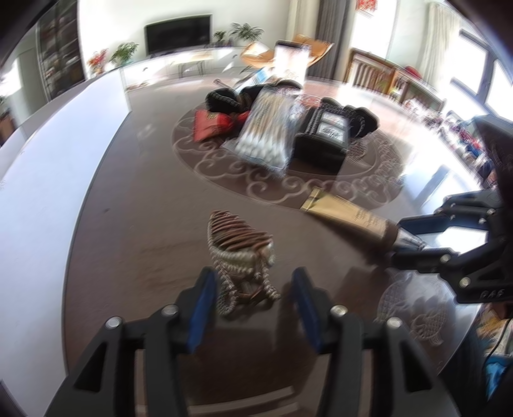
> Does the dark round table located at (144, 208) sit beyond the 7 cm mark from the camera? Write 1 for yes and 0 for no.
1
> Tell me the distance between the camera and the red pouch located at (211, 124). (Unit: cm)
Approximately 21.7 cm.
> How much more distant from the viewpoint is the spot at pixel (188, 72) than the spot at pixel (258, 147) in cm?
Approximately 182.3 cm.
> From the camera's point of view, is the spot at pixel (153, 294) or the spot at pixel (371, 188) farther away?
The spot at pixel (371, 188).
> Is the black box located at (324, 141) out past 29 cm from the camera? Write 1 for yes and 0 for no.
0
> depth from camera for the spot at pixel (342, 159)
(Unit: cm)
Approximately 18.9 cm.
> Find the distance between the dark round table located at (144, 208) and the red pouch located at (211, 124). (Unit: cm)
Approximately 13.1 cm.
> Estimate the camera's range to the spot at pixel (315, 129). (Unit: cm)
Approximately 19.4 cm.
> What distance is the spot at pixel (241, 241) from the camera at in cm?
Approximately 11.2 cm.
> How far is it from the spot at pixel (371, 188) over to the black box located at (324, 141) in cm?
Approximately 8.3 cm.
